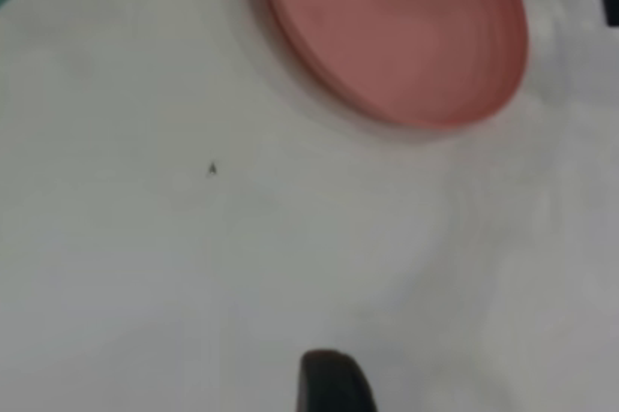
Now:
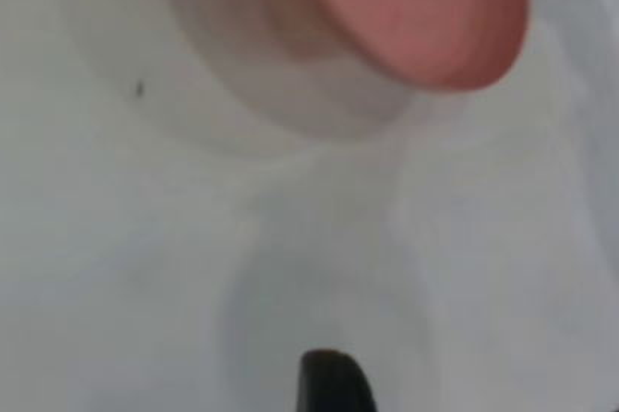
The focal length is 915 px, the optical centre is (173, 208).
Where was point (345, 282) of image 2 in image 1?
[427, 345]
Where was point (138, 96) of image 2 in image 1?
[210, 174]
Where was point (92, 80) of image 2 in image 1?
[169, 160]
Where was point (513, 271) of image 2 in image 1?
[603, 330]
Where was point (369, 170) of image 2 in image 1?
[445, 233]
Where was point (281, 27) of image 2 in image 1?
[348, 101]
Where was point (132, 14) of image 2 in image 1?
[205, 97]
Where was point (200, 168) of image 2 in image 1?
[276, 238]
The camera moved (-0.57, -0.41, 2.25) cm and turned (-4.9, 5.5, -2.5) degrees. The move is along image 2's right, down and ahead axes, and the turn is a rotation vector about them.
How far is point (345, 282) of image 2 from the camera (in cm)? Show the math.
Same point in image 1: (427, 345)
Lens distortion: small
Corrected for the turn = (427, 345) rotated by (4.9, -5.5, 2.5) degrees = (328, 272)
Parallax in x = 328 - 345 = -17 px
Pixels from centre = 328 - 173 = 155 px
Depth = (focal length * move right - pixels from centre * move ahead) / parallax = (915 * (-0.57) - 155 * 2.25) / (-17) = (-521.55 - 348.75) / (-17) = -870.3 / (-17) = 51.2 cm
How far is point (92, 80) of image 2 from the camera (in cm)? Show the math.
Same point in image 1: (169, 160)
Lens distortion: small
Corrected for the turn = (169, 160) rotated by (4.9, -5.5, 2.5) degrees = (84, 78)
Parallax in x = 84 - 92 = -8 px, too small to triangulate
Depth: about 45.2 cm
